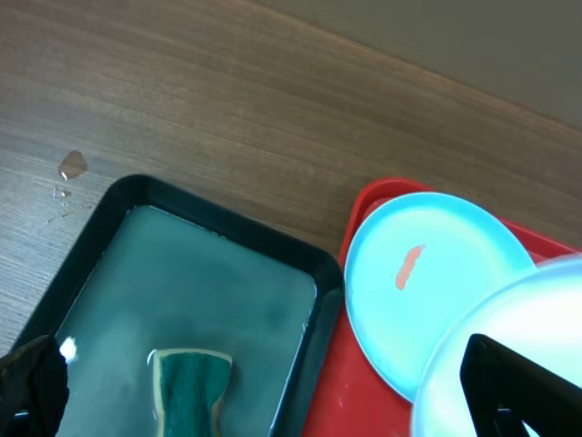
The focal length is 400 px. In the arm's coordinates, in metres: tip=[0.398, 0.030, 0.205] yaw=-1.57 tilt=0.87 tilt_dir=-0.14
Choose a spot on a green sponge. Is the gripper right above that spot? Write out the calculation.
Green sponge: at (192, 370)
Going straight down, the gripper lands at: (212, 374)
Gap right in the image ~ -0.014 m
Gap up in the image ~ 0.003 m
Image right, in the arm's axes = (cos(yaw), sin(yaw)) = (cos(-1.57), sin(-1.57)) = (0.001, -1.000)
Image up, in the arm's axes = (-sin(yaw), cos(yaw)) = (1.000, 0.001)
Move = gap right * image right + gap up * image up = -0.014 * (0.001, -1.000) + 0.003 * (1.000, 0.001) = (0.003, 0.014) m
Target = tip + move = (0.398, 0.030) + (0.003, 0.014) = (0.401, 0.044) m
Distance to move = sqrt(0.003**2 + 0.014**2) = 0.014 m
Lined up (within 0.02 m)? 0.014 < 0.02, so yes
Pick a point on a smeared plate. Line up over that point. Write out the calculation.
Smeared plate: at (437, 254)
Going straight down, the gripper lands at: (212, 374)
Gap right in the image ~ 0.196 m
Gap up in the image ~ 0.104 m
Image right, in the arm's axes = (cos(yaw), sin(yaw)) = (cos(-1.57), sin(-1.57)) = (0.001, -1.000)
Image up, in the arm's axes = (-sin(yaw), cos(yaw)) = (1.000, 0.001)
Move = gap right * image right + gap up * image up = 0.196 * (0.001, -1.000) + 0.104 * (1.000, 0.001) = (0.104, -0.196) m
Target = tip + move = (0.398, 0.030) + (0.104, -0.196) = (0.502, -0.166) m
Distance to move = sqrt(0.104**2 + (-0.196)**2) = 0.222 m
Lined up before the move (within 0.02 m)? 0.222 >= 0.02, so no
